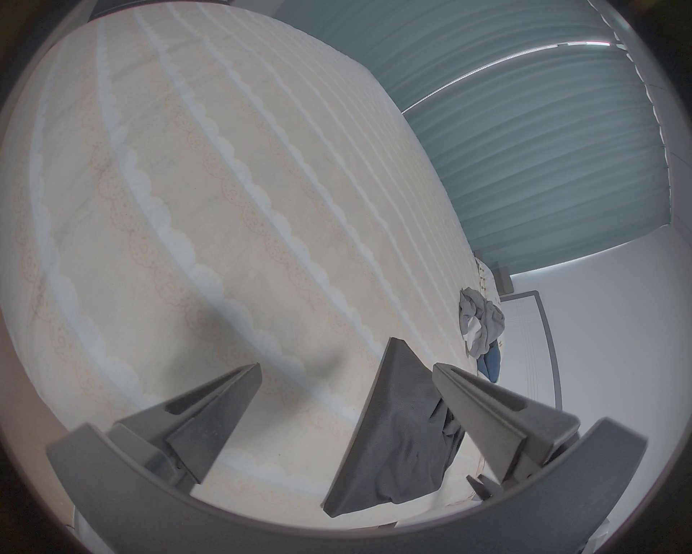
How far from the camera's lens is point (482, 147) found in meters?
0.959

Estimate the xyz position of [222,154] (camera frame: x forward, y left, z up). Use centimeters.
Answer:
(12.2, 10.4, 10.4)

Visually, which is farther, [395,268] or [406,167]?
[406,167]

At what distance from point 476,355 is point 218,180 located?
27.46 inches

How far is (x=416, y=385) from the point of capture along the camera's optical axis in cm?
21.6

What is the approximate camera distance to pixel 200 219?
10.4 cm

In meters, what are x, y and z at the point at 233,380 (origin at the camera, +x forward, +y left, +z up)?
(0.069, 0.050, -0.046)

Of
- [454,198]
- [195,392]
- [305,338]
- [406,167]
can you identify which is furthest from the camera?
[454,198]

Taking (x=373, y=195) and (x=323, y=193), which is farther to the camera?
(x=373, y=195)

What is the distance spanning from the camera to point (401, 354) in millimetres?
218

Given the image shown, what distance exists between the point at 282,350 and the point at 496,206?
174.0 centimetres

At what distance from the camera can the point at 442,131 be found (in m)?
1.028

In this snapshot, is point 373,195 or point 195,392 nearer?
point 195,392

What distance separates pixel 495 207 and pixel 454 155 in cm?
52.6

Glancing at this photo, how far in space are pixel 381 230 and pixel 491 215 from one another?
61.57 inches

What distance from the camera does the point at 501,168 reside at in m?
0.982

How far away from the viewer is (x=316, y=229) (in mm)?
183

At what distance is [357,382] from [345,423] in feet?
0.138

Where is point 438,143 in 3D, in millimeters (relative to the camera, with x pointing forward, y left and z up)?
(1092, -687, 981)

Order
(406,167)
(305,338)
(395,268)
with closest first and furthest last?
1. (305,338)
2. (395,268)
3. (406,167)

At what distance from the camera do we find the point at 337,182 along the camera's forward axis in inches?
8.87

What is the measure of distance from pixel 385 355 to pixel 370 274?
0.101m

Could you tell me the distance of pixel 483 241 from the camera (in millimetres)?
1428
